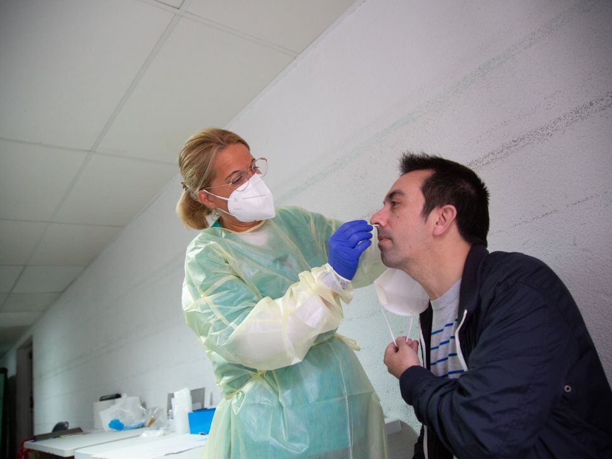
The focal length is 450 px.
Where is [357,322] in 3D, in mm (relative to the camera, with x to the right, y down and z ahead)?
(216, 386, 1863)

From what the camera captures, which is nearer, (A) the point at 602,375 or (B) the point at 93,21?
(A) the point at 602,375

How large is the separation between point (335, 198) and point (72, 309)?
491 cm

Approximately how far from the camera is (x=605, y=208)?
3.68 ft

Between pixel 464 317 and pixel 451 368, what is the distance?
18 centimetres

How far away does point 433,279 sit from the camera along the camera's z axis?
1.14 metres

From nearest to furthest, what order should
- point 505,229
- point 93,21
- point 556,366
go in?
point 556,366 < point 505,229 < point 93,21

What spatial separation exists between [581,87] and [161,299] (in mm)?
3080

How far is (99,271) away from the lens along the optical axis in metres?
4.81

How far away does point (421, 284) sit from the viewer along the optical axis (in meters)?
1.17

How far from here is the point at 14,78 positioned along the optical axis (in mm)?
2041

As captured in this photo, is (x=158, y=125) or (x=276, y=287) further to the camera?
(x=158, y=125)

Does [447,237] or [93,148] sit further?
[93,148]

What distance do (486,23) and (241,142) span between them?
847 millimetres

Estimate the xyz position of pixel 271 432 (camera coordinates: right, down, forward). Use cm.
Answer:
(-9, 52, 115)

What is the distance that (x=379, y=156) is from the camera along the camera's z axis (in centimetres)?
175

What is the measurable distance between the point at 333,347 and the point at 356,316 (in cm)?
60

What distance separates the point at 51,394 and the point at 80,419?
1.54 meters

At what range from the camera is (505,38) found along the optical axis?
1327 mm

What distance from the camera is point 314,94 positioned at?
6.95 ft

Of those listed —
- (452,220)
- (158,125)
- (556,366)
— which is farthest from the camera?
(158,125)

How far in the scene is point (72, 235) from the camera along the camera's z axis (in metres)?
4.11

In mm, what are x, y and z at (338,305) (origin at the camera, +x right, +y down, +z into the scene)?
(82, 193, 1141)
